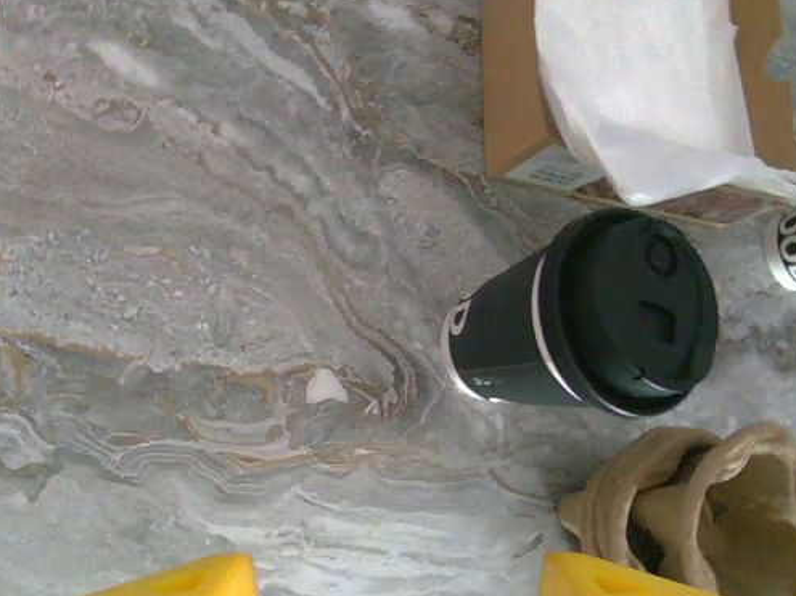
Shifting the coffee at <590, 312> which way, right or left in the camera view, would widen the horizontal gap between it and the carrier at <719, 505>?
left
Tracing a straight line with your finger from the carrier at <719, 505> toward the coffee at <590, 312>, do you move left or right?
left
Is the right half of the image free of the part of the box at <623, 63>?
no
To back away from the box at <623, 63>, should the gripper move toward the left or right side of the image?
left
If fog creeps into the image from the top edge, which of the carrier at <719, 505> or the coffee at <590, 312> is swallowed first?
the coffee
